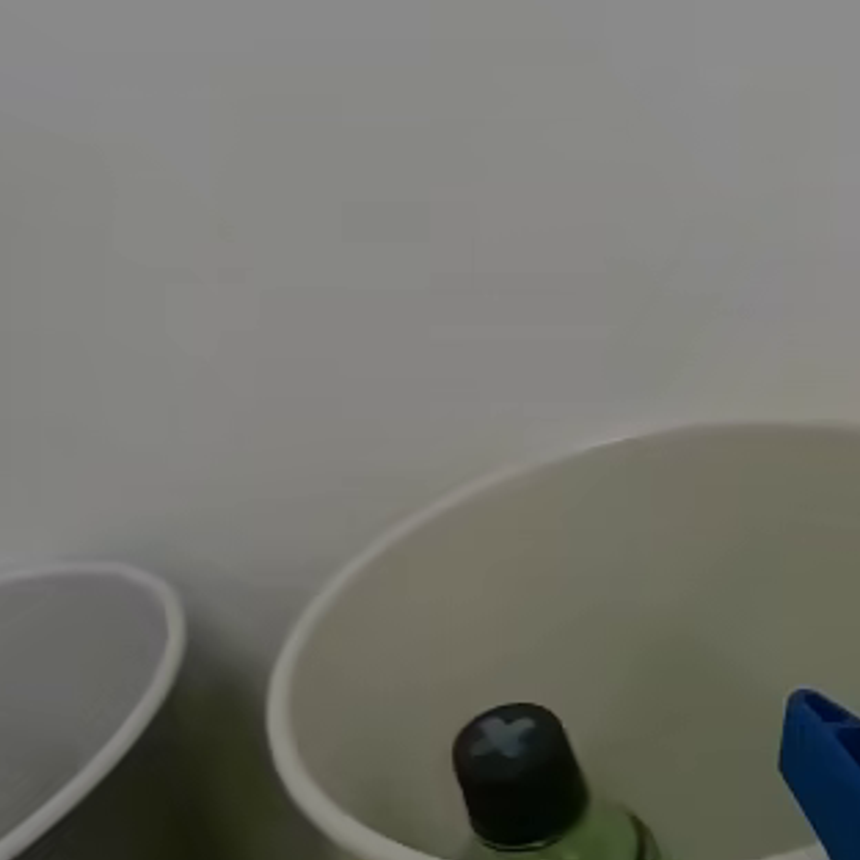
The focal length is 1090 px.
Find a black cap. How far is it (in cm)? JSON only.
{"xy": [522, 770], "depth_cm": 26.4}
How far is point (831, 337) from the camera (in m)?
0.346
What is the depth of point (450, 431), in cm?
38.0
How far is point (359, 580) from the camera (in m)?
0.352
